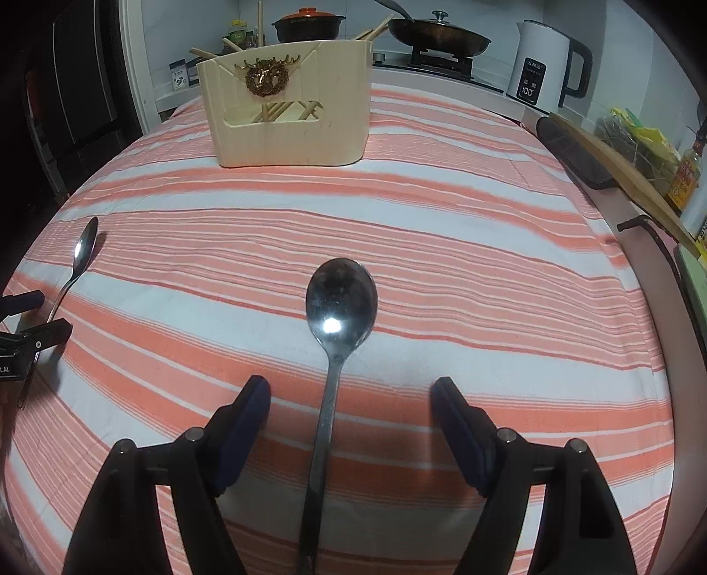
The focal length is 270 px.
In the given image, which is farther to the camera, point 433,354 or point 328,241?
point 328,241

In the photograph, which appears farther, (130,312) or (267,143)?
(267,143)

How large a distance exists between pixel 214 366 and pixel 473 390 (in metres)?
0.129

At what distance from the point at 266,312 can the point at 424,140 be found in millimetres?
280

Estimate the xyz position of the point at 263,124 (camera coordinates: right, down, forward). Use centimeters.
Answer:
(-7.8, -16.6, 19.9)

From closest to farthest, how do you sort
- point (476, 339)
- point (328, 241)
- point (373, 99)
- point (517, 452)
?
point (517, 452) → point (476, 339) → point (328, 241) → point (373, 99)

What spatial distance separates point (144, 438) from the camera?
97 millimetres

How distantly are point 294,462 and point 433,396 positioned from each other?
6.8cm

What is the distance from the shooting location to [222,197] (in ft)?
0.676

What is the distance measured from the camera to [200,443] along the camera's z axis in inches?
2.60

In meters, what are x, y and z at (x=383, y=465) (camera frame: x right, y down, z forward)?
(0.015, 0.067, 0.100)

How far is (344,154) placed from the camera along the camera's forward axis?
8.87 inches

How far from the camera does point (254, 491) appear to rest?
9.1cm

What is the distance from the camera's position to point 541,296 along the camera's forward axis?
14.8cm

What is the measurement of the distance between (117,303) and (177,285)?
57mm

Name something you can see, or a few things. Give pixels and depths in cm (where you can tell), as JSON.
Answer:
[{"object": "white kettle", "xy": [543, 66]}, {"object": "beige utensil holder", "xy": [287, 119], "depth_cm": 19.5}, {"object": "wooden board", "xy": [619, 176]}, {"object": "plain-handled spoon", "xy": [341, 301], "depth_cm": 12.4}, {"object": "pan", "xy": [437, 32]}, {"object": "black cable", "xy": [658, 238]}]

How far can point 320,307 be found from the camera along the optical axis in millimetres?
125

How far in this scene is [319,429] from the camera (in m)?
0.109
